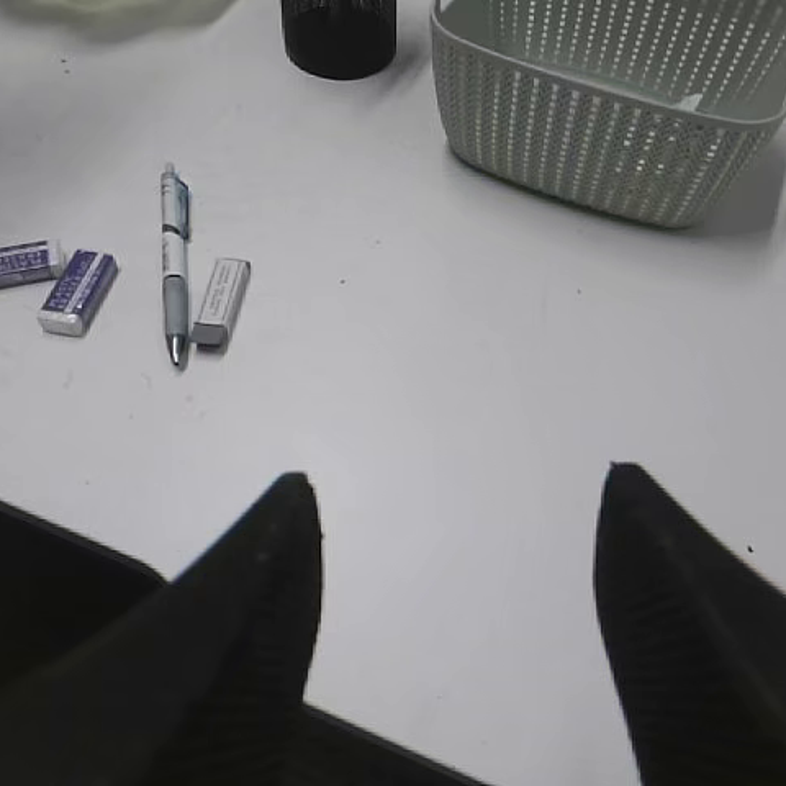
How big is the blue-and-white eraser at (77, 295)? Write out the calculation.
True size: about 4.7 cm
Opposite edges: (55, 333), (102, 254)
Size in the image = sqrt((102 - 55)^2 + (333 - 254)^2) = 92 px
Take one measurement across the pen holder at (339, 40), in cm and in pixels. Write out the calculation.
True size: about 7.2 cm
Opposite edges: (285, 40), (395, 40)
Size in the image = 395 - 285 = 110 px
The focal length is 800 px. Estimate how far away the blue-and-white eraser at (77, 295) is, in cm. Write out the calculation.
Depth = focal length * true size / size in the image = 800 * 4.7 / 92 = 40.9 cm
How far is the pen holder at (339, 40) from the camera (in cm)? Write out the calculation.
Depth = focal length * true size / size in the image = 800 * 7.2 / 110 = 52.4 cm
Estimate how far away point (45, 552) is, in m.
0.34
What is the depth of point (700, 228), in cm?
48.1
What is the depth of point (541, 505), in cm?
36.3
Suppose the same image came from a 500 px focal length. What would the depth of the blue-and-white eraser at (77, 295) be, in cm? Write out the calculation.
Depth = focal length * true size / size in the image = 500 * 4.7 / 92 = 25.5 cm
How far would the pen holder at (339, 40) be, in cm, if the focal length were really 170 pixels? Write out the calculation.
Depth = focal length * true size / size in the image = 170 * 7.2 / 110 = 11.1 cm
